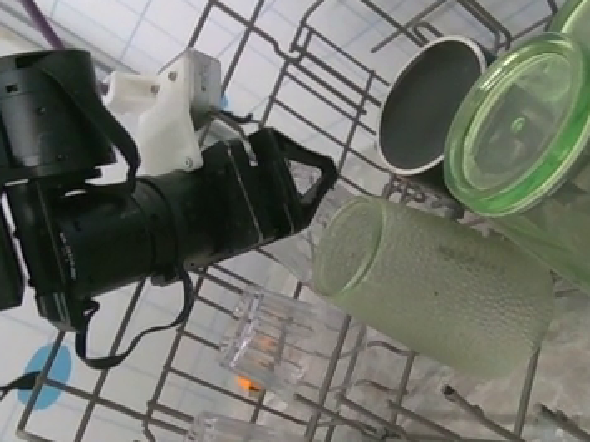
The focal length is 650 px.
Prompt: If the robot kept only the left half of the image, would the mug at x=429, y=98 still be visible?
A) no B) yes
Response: A

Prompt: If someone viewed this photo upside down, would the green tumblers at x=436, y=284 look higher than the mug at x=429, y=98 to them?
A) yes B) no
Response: A

